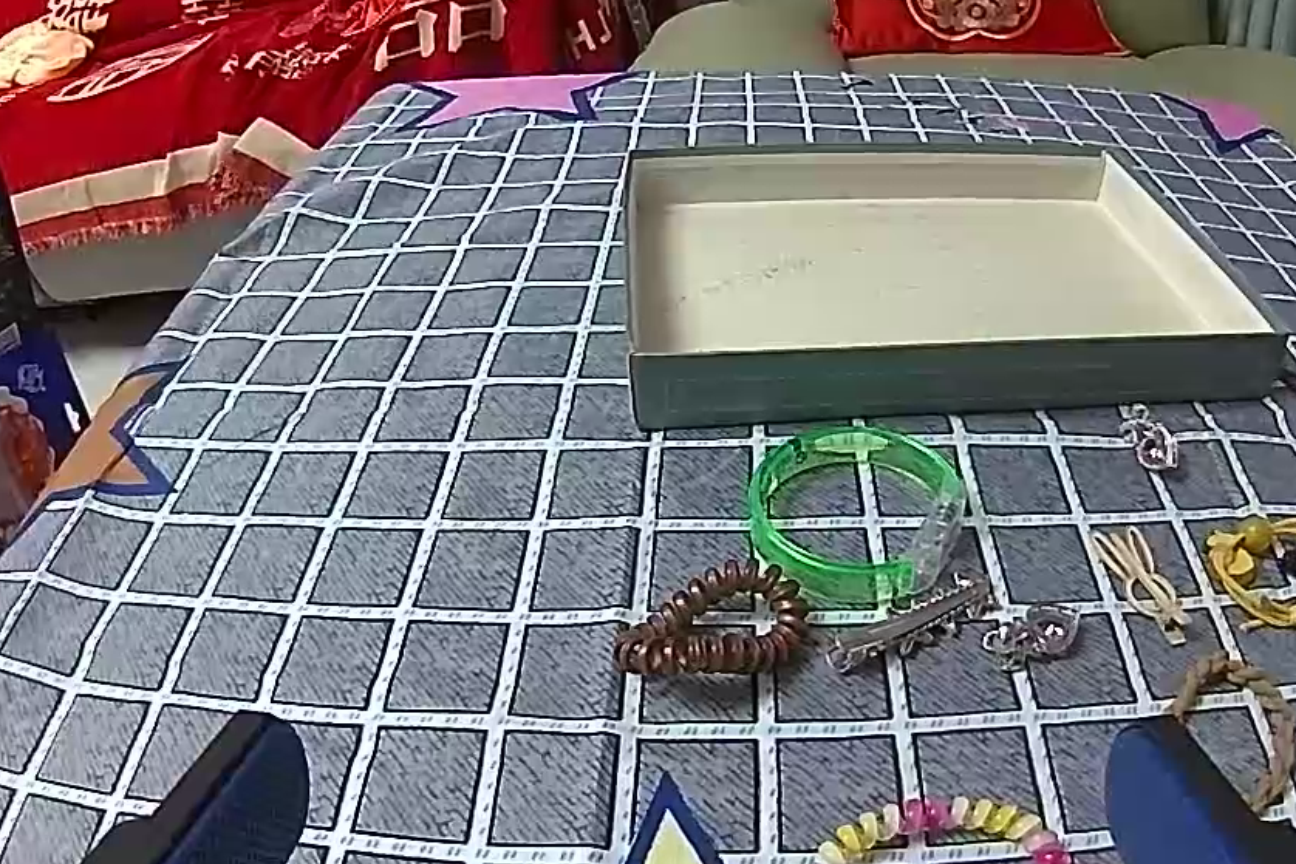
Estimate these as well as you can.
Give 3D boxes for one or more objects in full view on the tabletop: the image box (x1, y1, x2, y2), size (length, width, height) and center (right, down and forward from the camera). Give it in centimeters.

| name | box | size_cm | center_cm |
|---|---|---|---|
| brown braided bracelet | [616, 561, 809, 675] | [5.7, 3.4, 1.7] | [2.0, 5.9, 27.9] |

